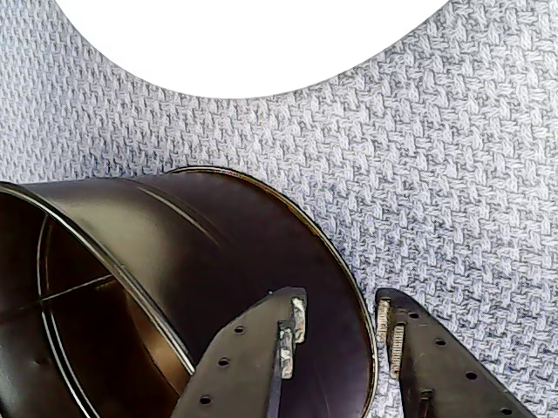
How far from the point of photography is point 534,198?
155mm

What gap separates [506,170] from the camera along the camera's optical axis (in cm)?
15.7

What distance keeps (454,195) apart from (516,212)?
0.082 feet

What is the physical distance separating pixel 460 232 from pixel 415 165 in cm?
3.1

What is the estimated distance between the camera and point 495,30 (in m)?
0.142

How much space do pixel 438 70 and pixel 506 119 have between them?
0.030 m

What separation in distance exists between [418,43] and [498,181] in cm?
5.7

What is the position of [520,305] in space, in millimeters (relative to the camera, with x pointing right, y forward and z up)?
(81, 169, -39)

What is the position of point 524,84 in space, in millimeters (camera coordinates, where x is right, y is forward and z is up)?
(72, 144, 42)

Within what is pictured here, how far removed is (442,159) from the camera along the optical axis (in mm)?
169

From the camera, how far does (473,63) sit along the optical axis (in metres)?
0.151

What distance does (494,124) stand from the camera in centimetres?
15.5

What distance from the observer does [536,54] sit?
13.7cm

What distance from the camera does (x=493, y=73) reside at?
0.488 ft

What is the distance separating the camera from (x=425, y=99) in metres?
0.164

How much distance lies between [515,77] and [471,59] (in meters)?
0.017

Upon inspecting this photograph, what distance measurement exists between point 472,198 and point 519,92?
44mm

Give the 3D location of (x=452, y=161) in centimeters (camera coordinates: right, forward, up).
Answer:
(5.0, 16.7, 1.6)
